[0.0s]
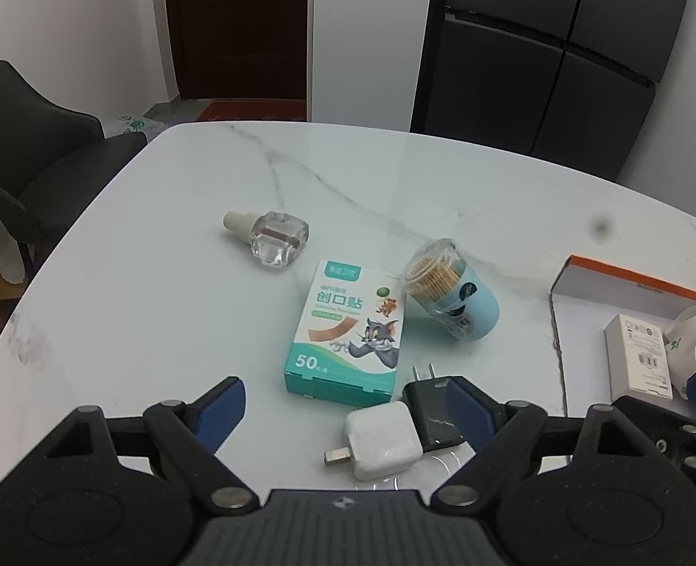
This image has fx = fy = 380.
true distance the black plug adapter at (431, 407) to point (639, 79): 1.382 metres
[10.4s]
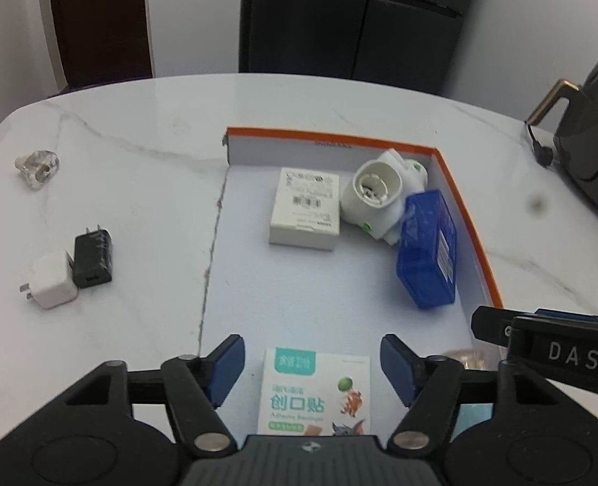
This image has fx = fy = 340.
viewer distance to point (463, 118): 0.505 metres
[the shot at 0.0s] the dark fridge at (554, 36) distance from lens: 0.878 metres
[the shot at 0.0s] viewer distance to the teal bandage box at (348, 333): 0.247 metres
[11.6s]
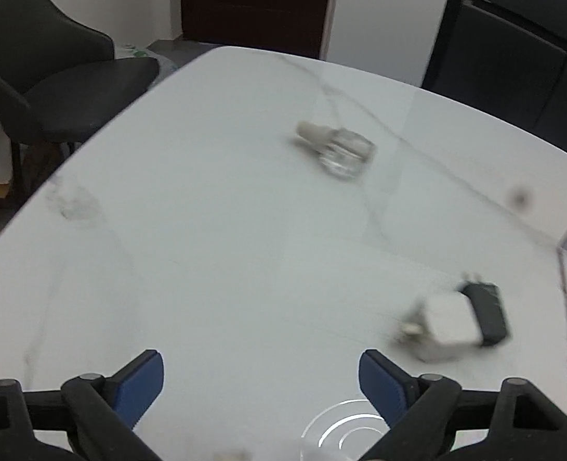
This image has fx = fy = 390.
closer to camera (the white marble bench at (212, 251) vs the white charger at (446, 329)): the white charger
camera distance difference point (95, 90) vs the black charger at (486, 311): 0.675 metres
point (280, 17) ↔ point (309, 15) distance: 0.164 metres
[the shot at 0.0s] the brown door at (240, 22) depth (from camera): 1.646 metres
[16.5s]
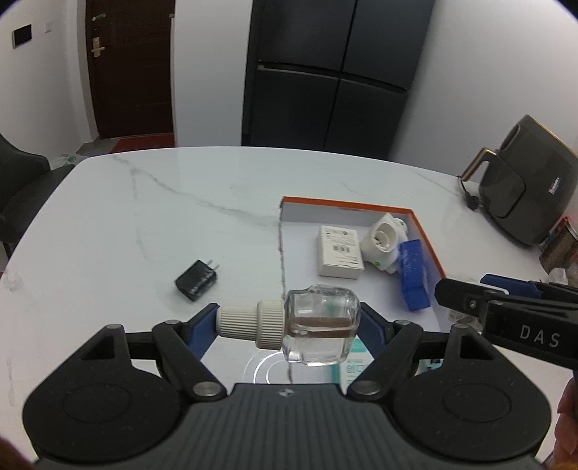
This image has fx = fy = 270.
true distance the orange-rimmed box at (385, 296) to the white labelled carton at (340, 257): 0.085 metres
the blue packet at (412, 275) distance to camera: 0.317 metres
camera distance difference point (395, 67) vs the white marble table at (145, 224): 0.675 metres
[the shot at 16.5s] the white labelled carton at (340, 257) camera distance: 0.357 metres
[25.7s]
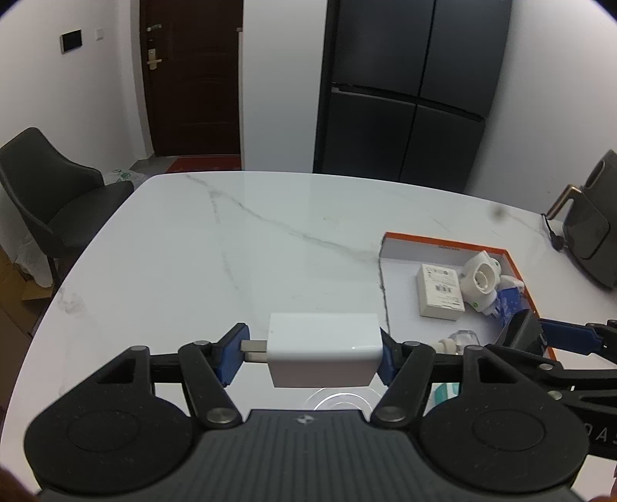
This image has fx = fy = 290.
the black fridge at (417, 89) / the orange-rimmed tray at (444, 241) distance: 1.029 metres
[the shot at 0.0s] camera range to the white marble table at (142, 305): 0.284 metres
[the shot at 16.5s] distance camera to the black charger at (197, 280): 0.309 metres
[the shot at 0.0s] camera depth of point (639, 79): 0.884 metres
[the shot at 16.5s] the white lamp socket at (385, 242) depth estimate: 0.371 metres
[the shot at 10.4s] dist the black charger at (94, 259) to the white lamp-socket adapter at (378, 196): 0.251 metres
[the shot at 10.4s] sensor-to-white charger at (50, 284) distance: 0.216 metres
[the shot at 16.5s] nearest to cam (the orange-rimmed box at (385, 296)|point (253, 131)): the orange-rimmed box at (385, 296)
